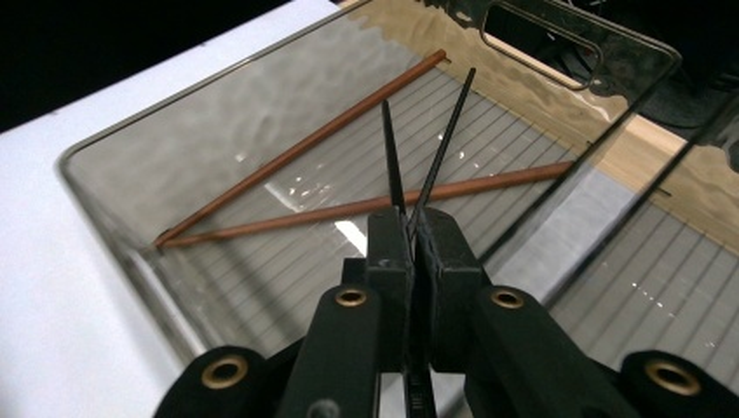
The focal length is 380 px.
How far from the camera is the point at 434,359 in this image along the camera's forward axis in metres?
0.079

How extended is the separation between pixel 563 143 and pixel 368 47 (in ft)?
0.476

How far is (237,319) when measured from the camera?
0.195 meters

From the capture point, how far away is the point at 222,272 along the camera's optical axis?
0.209m

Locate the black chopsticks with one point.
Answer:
(436, 162)

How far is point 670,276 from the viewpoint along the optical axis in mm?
203

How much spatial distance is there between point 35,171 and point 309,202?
191mm

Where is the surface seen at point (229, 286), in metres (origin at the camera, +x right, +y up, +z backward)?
(-0.075, -0.041, -0.205)

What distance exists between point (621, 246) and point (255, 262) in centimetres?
20.7

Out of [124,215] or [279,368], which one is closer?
[279,368]

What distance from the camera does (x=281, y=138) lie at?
24.3 centimetres

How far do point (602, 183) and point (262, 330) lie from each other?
0.718 feet

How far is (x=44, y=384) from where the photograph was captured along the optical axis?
0.181 metres

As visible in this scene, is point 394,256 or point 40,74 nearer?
point 394,256

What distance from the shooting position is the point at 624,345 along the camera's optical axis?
18.4cm

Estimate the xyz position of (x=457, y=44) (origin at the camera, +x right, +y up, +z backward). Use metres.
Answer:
(0.068, 0.127, -0.287)

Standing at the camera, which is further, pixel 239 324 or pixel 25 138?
pixel 25 138

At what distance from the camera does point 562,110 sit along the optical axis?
0.251 m
